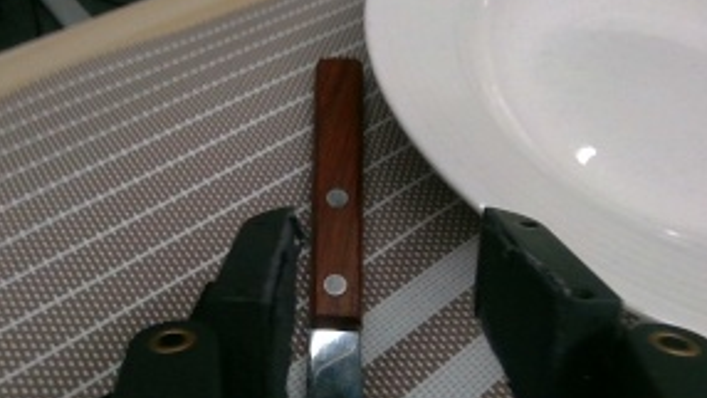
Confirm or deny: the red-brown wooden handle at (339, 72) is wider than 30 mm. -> no
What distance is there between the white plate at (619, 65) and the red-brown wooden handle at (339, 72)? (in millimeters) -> Estimated: 104 mm.
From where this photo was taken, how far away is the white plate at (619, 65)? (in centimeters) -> That's 19.5 cm.
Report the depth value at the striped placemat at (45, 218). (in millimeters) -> Its depth is about 155 mm.
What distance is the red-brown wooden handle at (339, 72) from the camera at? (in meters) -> 0.178 m.
